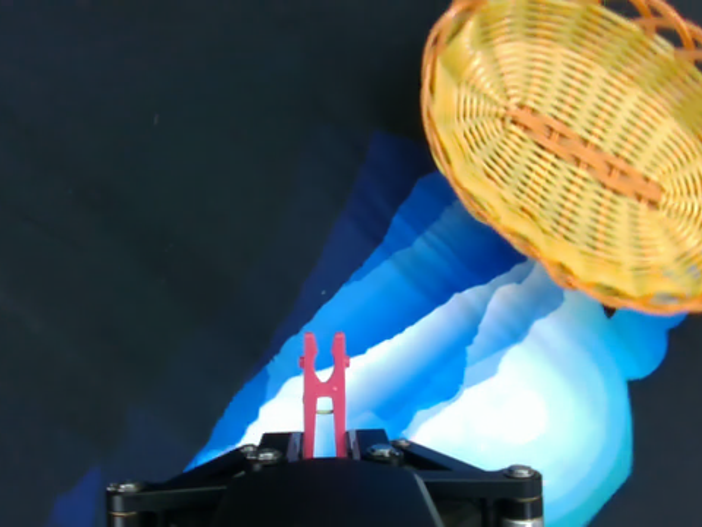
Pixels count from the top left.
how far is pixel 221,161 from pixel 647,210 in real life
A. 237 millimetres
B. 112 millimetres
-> A. 237 millimetres
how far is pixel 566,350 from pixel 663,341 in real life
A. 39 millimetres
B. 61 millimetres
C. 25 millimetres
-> B. 61 millimetres
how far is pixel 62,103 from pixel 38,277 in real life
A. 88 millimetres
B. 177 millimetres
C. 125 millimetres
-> A. 88 millimetres
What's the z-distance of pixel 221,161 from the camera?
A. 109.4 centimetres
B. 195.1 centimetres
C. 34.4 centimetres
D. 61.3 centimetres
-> C. 34.4 centimetres
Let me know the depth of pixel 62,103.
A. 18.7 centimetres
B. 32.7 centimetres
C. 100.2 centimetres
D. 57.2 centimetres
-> B. 32.7 centimetres
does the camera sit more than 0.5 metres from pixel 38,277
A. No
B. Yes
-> A. No
